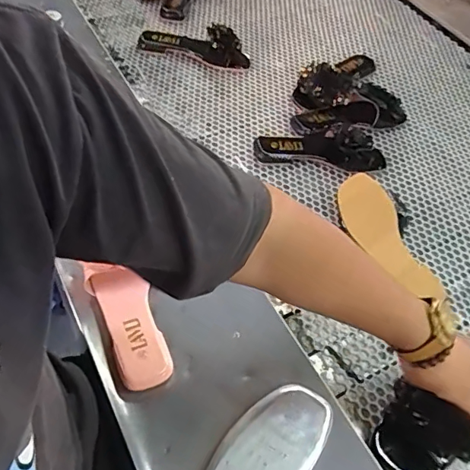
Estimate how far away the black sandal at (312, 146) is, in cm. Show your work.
Edges: (253, 153), (382, 154)
Real span: about 23.9 cm
Span in pixels = sqrt((382 - 253)^2 + (154 - 153)^2) = 129 px
Focal length: about 490 px
Depth = focal length * real span / span in pixels = 490 * 23.9 / 129 = 90.8 cm
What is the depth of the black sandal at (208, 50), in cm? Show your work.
Edges: (138, 39), (250, 63)
Real span: about 25.6 cm
Span in pixels = sqrt((250 - 138)^2 + (63 - 39)^2) = 115 px
Depth = focal length * real span / span in pixels = 490 * 25.6 / 115 = 109.1 cm
